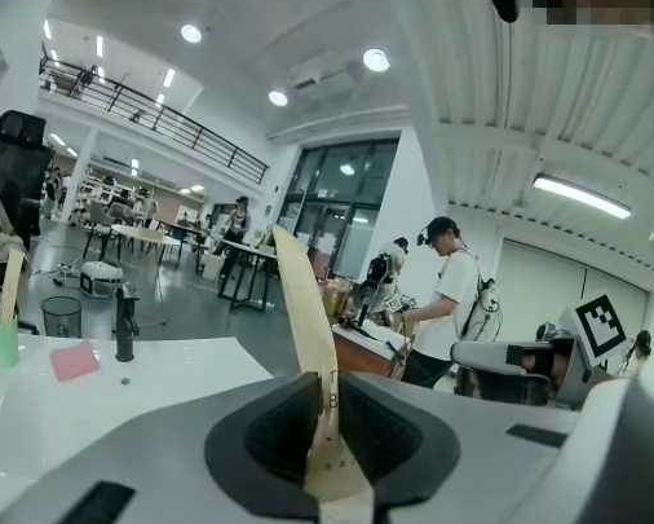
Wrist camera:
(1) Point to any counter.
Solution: (173, 368)
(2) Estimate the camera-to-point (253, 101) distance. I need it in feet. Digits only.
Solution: 18.2
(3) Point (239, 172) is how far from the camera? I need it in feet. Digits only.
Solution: 21.2
